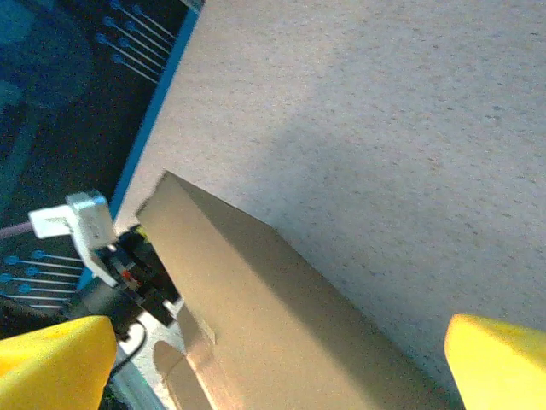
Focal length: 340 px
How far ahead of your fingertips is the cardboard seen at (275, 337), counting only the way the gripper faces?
roughly 6.2cm
